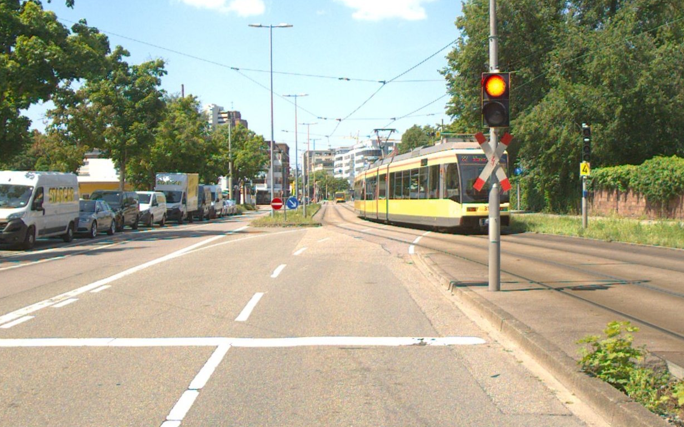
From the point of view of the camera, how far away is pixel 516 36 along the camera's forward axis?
53.8m

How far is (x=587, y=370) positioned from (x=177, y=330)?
4875 millimetres

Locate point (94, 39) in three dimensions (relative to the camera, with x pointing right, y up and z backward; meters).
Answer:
(-9.82, 6.60, -35.71)

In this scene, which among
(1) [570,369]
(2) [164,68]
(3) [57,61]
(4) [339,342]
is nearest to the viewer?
(1) [570,369]

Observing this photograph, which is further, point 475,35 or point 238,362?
point 475,35

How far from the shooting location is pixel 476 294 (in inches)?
493

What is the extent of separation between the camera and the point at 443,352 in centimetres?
879

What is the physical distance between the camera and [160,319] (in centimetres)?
1113

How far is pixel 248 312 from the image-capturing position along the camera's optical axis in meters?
11.7

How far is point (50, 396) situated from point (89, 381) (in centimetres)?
53

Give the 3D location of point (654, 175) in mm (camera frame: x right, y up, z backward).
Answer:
(13507, 1588, -38550)

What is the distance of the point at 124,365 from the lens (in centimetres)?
815

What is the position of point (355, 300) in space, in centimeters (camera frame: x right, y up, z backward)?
(19, -119, -1288)

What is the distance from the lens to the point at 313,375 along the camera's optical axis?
762 cm

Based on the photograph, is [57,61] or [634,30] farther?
[634,30]

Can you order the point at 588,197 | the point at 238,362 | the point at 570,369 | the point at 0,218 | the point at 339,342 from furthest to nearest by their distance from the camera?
the point at 588,197 > the point at 0,218 > the point at 339,342 > the point at 238,362 > the point at 570,369

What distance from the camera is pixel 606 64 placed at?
4947 cm

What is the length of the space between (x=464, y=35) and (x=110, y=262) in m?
40.8

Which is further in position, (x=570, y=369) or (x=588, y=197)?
(x=588, y=197)

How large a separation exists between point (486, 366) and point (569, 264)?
10236 mm

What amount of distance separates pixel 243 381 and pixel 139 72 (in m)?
49.6

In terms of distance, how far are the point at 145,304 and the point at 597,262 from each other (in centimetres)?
946

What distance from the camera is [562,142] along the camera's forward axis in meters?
50.7
